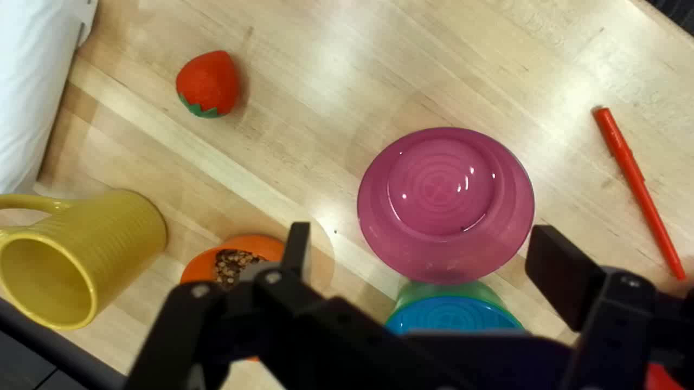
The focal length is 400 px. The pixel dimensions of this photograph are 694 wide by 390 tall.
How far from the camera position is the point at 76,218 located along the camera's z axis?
31.4 cm

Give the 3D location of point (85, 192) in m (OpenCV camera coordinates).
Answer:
(-0.256, -0.003, 0.390)

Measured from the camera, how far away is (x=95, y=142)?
366 mm

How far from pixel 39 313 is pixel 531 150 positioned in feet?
1.325

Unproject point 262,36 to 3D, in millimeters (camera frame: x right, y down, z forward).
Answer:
(-64, -121, 302)

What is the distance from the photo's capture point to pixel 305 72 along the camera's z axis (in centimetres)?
30.6

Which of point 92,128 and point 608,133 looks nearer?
point 608,133

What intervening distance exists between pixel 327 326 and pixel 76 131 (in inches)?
14.99

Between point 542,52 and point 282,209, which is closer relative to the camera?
point 542,52

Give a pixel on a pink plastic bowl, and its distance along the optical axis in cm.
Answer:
[442,203], 31.7 cm

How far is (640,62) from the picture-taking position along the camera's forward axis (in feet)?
0.859

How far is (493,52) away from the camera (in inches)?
10.88

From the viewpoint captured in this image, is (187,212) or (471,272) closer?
(471,272)

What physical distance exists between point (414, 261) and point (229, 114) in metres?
0.193

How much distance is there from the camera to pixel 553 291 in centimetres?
14.2

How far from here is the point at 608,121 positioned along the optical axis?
0.892 ft

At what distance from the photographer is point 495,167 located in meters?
0.296

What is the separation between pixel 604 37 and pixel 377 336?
0.899 feet
